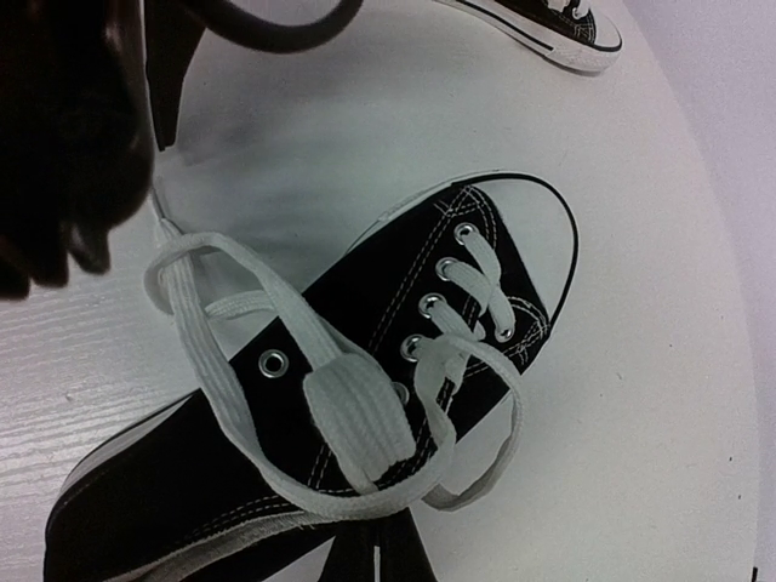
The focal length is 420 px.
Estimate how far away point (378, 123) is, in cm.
19.2
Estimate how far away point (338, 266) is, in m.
0.141
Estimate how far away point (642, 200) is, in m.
0.290
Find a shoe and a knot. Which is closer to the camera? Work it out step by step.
Shoe: at (566, 30), depth ≈ 24.1 cm
Knot: at (354, 403), depth ≈ 9.8 cm
Compare the depths: 9.8 < 24.1
Answer: knot
